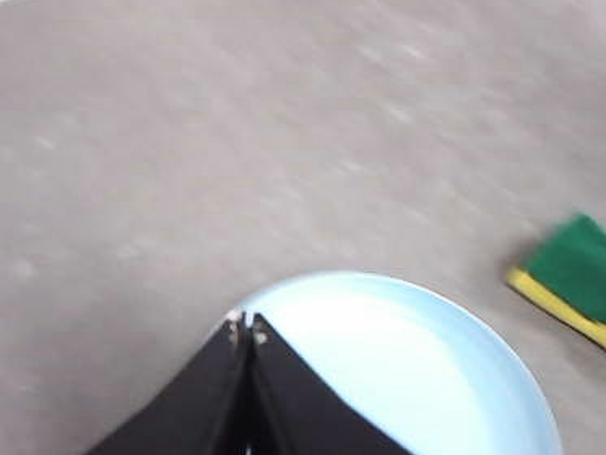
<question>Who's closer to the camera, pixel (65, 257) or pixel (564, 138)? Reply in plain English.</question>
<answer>Of pixel (65, 257) and pixel (564, 138), nearest the camera position is pixel (65, 257).</answer>
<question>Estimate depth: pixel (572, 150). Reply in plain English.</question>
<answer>The camera sees pixel (572, 150) at a depth of 59.8 cm.</answer>
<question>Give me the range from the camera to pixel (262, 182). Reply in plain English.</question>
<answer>The photo places pixel (262, 182) at a depth of 56.3 cm.</answer>
